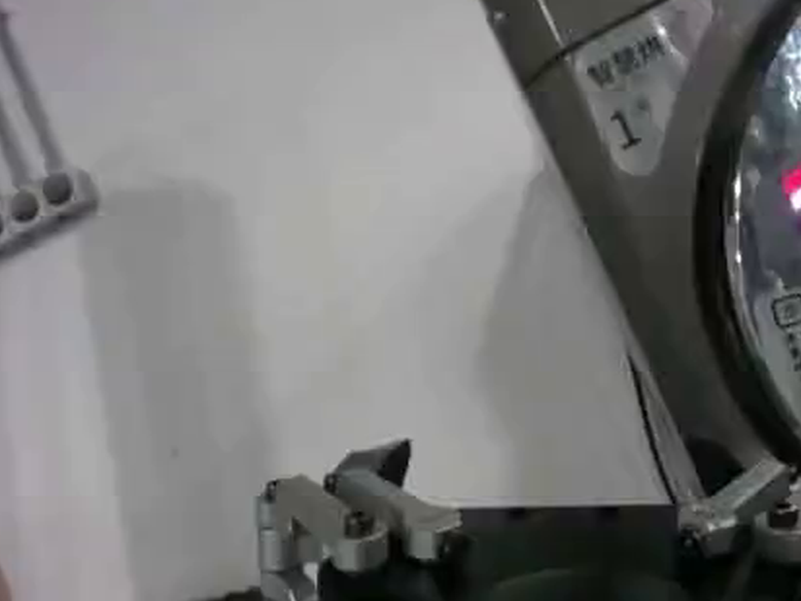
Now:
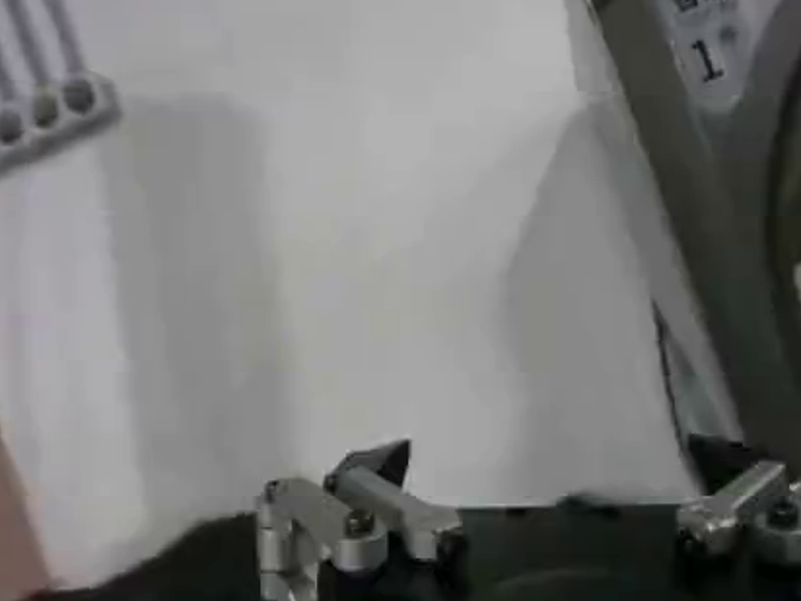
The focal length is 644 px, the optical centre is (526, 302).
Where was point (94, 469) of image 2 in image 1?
[80, 559]
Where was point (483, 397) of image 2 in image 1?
[467, 456]
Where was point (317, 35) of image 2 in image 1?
[285, 116]
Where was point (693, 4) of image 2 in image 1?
[609, 79]
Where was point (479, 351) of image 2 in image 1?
[460, 409]
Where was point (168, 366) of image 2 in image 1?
[152, 448]
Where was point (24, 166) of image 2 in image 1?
[4, 260]
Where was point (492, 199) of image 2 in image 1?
[463, 260]
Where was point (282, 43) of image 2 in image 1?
[252, 126]
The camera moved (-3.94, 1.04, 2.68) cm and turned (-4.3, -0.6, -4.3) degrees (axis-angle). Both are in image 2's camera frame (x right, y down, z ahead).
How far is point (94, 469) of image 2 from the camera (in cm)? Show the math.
Same point in image 1: (80, 559)
Lens distortion: small
Corrected for the turn = (80, 559) rotated by (4.3, 0.6, 4.3) degrees = (85, 471)
Shift in x = 85 - 94 = -9 px, too small to triangulate
Depth ≈ 146.6 cm
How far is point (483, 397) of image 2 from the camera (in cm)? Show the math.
Same point in image 1: (467, 456)
Lens distortion: small
Corrected for the turn = (467, 456) rotated by (4.3, 0.6, 4.3) degrees = (465, 401)
Shift in x = 465 - 483 = -18 px
Pixels from centre = 465 - 526 = -61 px
Depth = (focal length * move right - pixels from centre * move ahead) / shift = (644 * (-3.94) - (-61) * 2.68) / (-18) = (-2537.36 - (-163.48)) / (-18) = -2373.88 / (-18) = 131.9 cm
